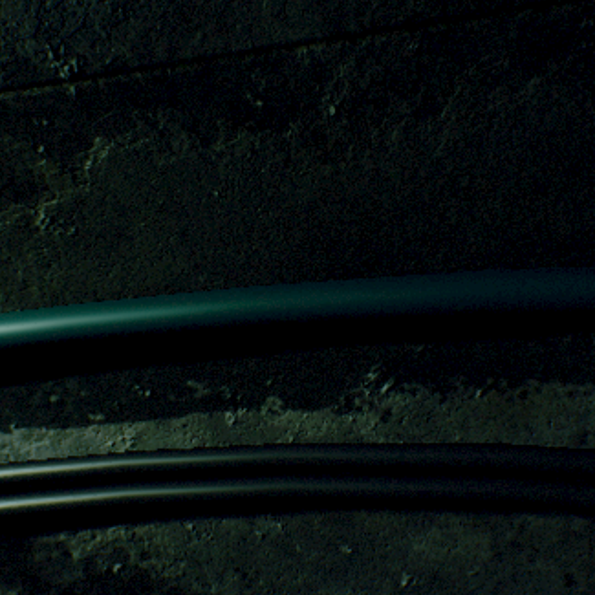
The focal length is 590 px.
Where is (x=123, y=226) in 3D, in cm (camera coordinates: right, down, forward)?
(-46, -19, 151)

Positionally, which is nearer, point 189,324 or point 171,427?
point 189,324

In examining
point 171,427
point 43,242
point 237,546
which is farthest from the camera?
point 237,546

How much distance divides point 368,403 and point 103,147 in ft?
3.21

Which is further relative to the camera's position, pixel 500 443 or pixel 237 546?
pixel 237 546

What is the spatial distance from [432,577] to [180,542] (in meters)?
0.79

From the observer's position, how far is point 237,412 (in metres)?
1.75

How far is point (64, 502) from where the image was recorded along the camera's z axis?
1806mm

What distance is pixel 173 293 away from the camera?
5.11 feet

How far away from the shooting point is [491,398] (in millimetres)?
1593

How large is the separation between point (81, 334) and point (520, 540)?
1.36 meters

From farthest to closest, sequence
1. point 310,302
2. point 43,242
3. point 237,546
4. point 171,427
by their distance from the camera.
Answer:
point 237,546 → point 171,427 → point 43,242 → point 310,302

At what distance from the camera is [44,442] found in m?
1.82

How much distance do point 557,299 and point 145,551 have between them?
4.90 ft

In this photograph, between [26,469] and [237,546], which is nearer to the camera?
[26,469]

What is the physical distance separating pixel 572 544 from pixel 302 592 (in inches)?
32.7

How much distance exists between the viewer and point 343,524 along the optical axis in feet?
6.06

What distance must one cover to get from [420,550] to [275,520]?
0.44 meters

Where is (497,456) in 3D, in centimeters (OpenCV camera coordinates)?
(51, 40, 157)

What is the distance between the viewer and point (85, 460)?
1.79 metres

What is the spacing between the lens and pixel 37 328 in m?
1.53

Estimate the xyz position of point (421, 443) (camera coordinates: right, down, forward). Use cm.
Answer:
(34, 39, 166)

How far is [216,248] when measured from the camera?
5.02 feet
